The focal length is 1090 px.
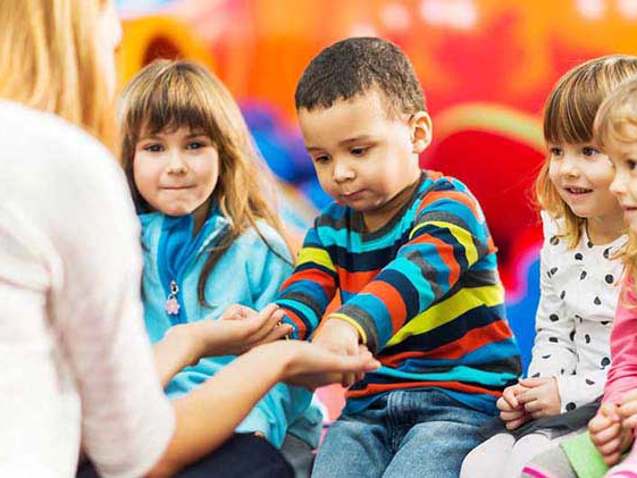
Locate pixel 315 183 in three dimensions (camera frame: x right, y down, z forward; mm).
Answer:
(-7, -123, 2407)

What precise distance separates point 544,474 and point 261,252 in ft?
2.30

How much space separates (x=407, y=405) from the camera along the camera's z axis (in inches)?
64.0

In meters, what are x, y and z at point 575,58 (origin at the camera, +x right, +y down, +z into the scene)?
(0.51, -0.36, 2.15)

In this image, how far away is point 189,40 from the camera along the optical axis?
248cm

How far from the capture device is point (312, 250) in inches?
69.4

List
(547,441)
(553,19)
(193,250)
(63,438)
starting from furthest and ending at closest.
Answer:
(553,19) → (193,250) → (547,441) → (63,438)

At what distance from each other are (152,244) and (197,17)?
2.63 feet

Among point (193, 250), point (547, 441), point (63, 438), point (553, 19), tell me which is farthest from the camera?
point (553, 19)

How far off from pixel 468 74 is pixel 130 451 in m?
1.42

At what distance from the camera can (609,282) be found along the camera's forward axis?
1585mm

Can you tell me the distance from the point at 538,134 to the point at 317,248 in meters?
0.66

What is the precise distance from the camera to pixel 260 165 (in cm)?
195

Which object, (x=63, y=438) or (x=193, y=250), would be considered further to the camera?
(x=193, y=250)

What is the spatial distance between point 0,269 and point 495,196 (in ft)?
4.75

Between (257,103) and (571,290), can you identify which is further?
(257,103)

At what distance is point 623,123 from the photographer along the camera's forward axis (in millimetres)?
1336

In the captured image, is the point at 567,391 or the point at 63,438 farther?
the point at 567,391

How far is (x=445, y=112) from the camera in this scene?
2.27 meters

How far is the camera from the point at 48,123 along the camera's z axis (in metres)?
0.96

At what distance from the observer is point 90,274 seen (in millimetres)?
965

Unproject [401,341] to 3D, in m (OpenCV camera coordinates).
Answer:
(0.13, 0.16, 1.69)

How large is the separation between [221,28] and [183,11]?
0.10 meters
